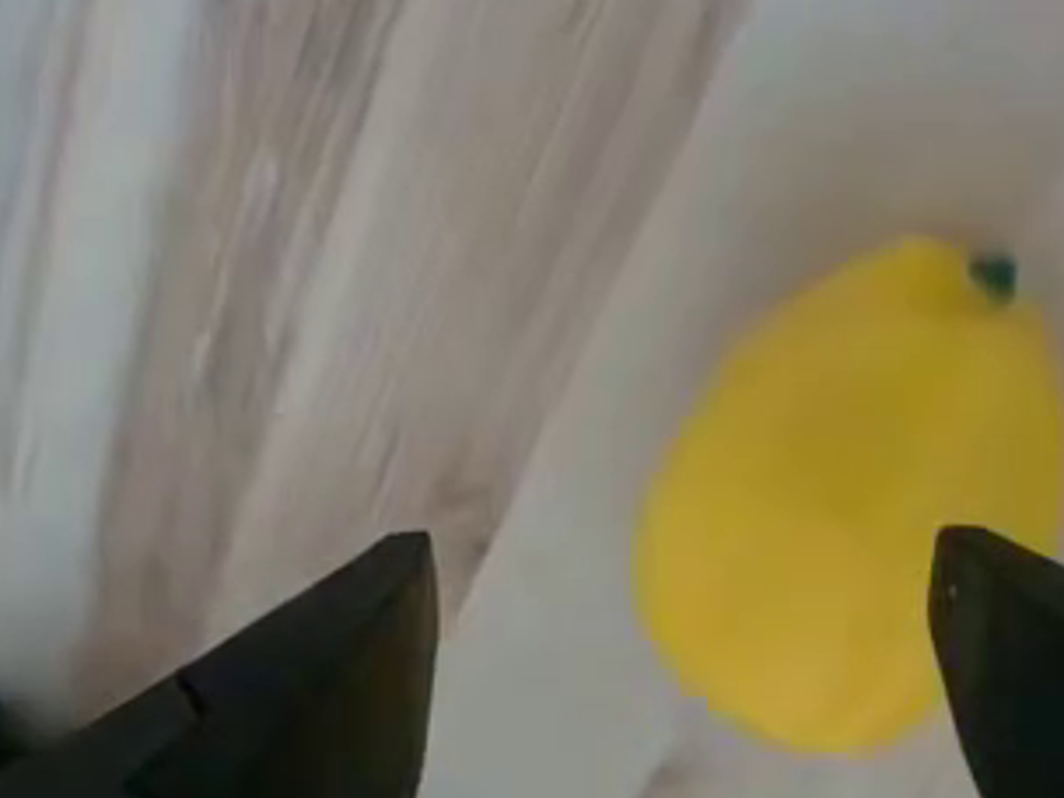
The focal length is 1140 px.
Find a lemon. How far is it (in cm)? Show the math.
Position in the image: (852, 491)
Endpoints: (704, 702), (1013, 287)
Size in pixels = √((1013 - 704)² + (702 - 287)²) = 517 px
Physical size ≈ 7.2 cm
Depth = focal length × physical size / size in pixels = 1140 × 7.2 / 517 = 15.9 cm
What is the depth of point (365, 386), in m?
0.19
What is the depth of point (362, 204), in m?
0.18
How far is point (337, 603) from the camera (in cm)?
8.7
